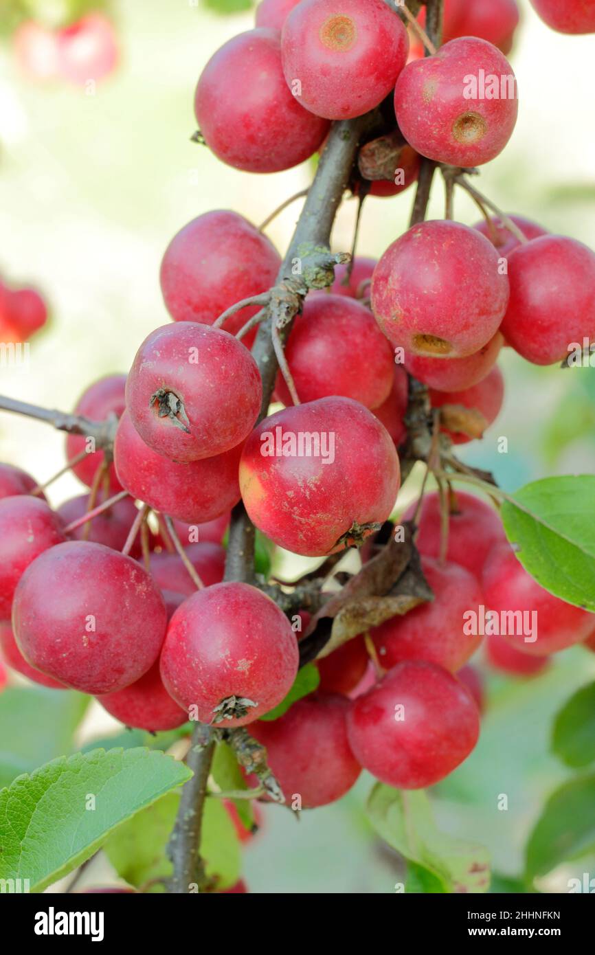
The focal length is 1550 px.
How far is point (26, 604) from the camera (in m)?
0.30
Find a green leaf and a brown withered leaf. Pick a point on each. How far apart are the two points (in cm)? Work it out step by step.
Green leaf: pixel (154, 837), depth: about 38.1 cm
Brown withered leaf: pixel (369, 598), depth: about 32.4 cm
Gap in the image plane: about 8.1 cm
Depth gap = 38.1 - 32.4 = 5.7 cm
Total distance = sqrt(gap in the image plane^2 + depth gap^2) = sqrt(8.1^2 + 5.7^2) = 9.9 cm
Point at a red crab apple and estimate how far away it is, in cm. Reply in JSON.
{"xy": [320, 475], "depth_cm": 28.2}
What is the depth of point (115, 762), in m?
0.28
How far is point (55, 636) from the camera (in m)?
0.29
